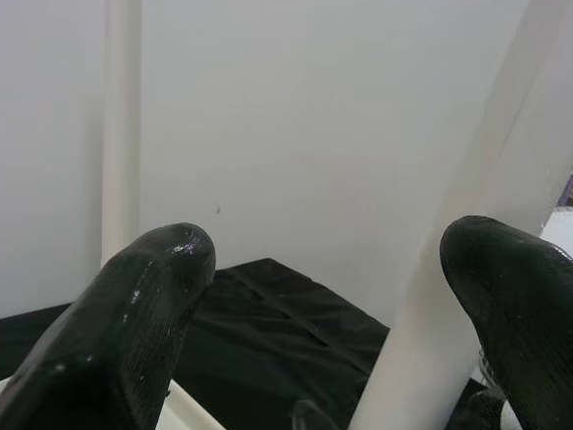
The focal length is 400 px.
**Okay, the spot at pixel (557, 113) versus the spot at pixel (250, 260): which one's closer to the camera?
A) the spot at pixel (250, 260) B) the spot at pixel (557, 113)**
B

**In three-dimensional space, how far apart are the spot at pixel (250, 260) and the spot at pixel (458, 289)?
A) 129.7 centimetres B) 62.8 centimetres**
B

**Of the two, the spot at pixel (561, 50) and the spot at pixel (175, 308), which one is farther back?
A) the spot at pixel (561, 50) B) the spot at pixel (175, 308)**
A

